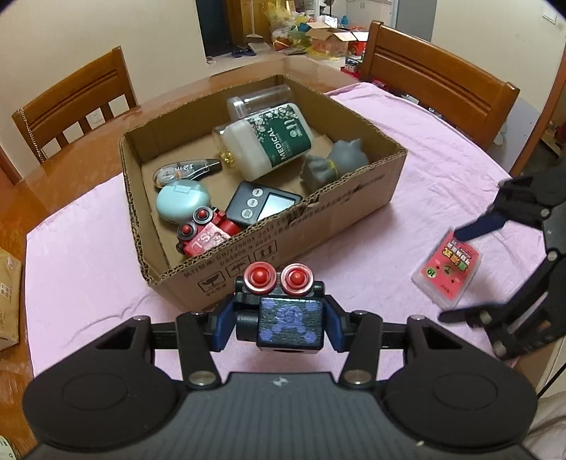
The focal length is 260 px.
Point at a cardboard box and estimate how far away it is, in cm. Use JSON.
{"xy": [193, 283], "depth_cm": 18.3}
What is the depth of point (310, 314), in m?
0.131
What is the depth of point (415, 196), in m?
0.292
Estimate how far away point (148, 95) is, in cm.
164.4
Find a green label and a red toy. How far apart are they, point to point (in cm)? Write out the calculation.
Green label: pixel (279, 131), depth ≈ 26.1 cm
Red toy: pixel (209, 229), depth ≈ 22.5 cm
Difference across the image ≈ 12.0 cm
Depth difference = 26.1 − 22.5 = 3.6 cm
Total distance = √(difference across the image² + depth difference²) = √(12.0² + 3.6²) = 12.5 cm
